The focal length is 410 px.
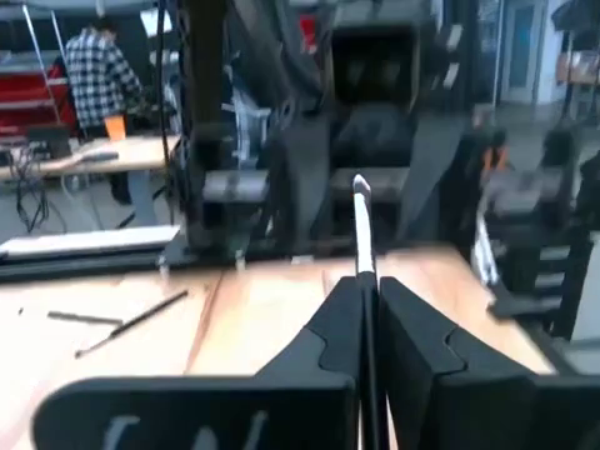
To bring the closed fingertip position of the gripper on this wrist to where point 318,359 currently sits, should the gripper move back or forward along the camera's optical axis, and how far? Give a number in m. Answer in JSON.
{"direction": "back", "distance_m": 0.045}

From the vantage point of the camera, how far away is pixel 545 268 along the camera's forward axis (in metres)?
0.57

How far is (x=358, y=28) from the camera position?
0.20m

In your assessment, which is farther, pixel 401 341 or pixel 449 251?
pixel 449 251

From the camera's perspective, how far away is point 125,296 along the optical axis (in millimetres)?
533

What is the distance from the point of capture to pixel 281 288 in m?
0.52

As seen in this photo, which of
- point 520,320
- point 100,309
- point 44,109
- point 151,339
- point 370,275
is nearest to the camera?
point 370,275

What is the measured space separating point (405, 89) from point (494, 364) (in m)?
0.18

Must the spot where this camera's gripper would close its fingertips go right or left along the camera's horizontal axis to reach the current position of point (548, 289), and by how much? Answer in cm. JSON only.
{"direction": "right", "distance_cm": 35.9}

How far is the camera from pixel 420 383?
0.07 metres

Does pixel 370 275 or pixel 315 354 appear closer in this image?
pixel 315 354

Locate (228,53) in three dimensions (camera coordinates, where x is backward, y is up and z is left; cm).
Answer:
(-46.3, 19.3, 7.9)

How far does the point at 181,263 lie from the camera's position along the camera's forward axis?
578 mm

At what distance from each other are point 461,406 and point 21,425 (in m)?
0.41

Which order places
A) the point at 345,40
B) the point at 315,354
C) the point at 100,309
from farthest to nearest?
the point at 100,309, the point at 345,40, the point at 315,354

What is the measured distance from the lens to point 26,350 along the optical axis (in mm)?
450

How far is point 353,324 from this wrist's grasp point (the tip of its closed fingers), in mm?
33

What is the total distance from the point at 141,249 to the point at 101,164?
3.973 ft

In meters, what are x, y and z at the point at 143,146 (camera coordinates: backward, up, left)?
(-1.960, 0.365, 0.728)

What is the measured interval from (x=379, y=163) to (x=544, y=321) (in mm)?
330

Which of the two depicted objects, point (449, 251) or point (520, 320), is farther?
point (449, 251)

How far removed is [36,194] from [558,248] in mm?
2068

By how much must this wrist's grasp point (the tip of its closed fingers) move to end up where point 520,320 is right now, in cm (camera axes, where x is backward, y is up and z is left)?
(-29.5, -8.0, -21.1)

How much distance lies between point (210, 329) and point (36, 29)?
449.1 cm

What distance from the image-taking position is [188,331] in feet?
1.47

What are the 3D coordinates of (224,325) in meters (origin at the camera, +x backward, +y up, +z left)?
(-0.454, -0.111, 0.082)

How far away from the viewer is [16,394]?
1.268 ft
